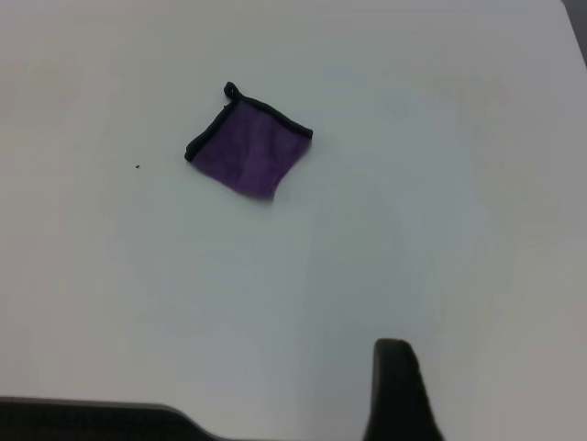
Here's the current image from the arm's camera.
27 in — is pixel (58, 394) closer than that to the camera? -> yes
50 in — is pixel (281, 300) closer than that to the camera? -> yes
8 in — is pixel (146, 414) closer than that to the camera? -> no
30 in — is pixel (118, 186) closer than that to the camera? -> yes
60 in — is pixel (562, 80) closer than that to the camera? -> yes
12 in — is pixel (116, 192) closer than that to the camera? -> no
